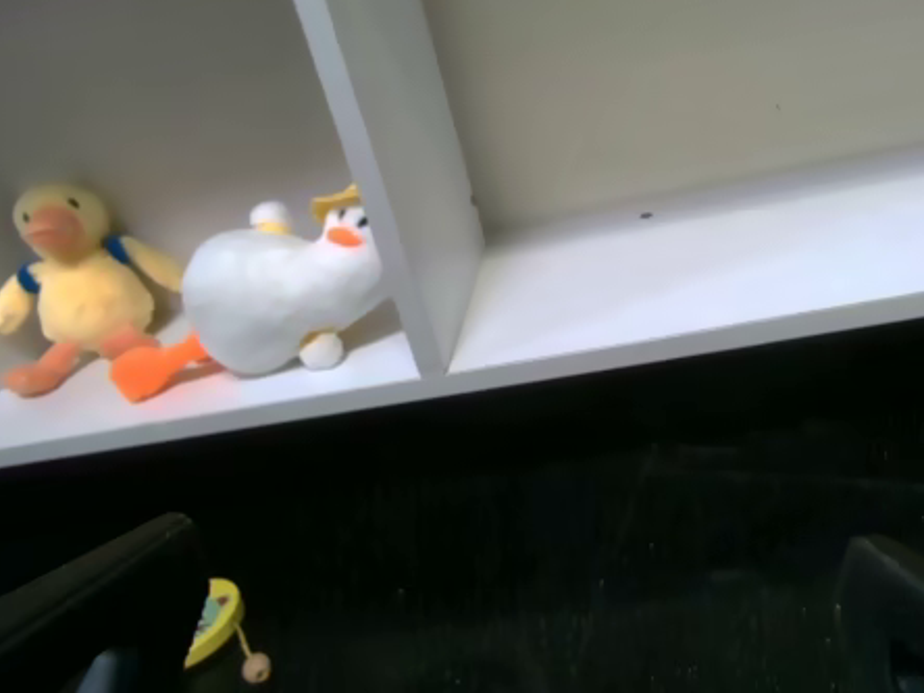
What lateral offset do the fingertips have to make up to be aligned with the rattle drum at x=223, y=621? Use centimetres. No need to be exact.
left 15 cm
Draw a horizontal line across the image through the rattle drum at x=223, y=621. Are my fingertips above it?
yes
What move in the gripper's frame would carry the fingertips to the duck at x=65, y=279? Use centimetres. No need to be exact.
left 29 cm / down 10 cm / forward 30 cm
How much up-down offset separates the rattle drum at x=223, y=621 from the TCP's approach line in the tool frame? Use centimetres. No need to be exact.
down 20 cm
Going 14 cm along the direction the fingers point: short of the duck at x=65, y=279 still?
yes
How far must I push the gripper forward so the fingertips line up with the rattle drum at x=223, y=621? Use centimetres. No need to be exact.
14 cm
